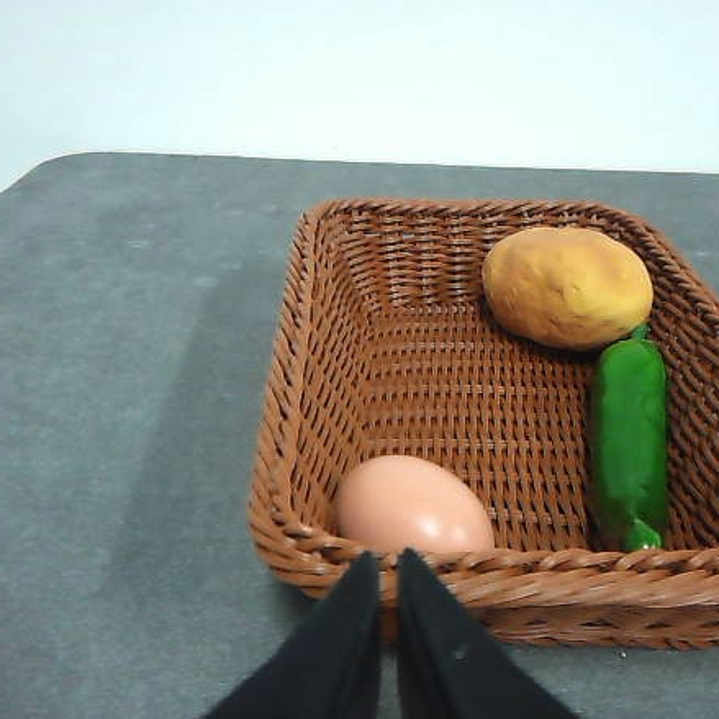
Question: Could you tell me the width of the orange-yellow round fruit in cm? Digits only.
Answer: 8

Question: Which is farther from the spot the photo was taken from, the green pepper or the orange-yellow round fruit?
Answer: orange-yellow round fruit

